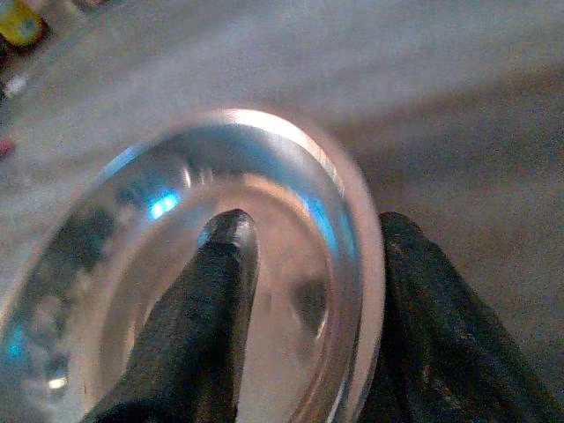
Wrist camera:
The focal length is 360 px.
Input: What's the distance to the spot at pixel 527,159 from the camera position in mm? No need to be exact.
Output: 99
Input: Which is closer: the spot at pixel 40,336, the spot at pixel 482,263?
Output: spot at pixel 482,263
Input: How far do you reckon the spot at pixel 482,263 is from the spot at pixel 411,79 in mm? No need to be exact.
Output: 78
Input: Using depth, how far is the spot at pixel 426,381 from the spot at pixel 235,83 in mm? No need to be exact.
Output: 162
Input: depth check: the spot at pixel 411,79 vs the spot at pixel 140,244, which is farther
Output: spot at pixel 140,244
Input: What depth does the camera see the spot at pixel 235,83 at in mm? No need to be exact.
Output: 185
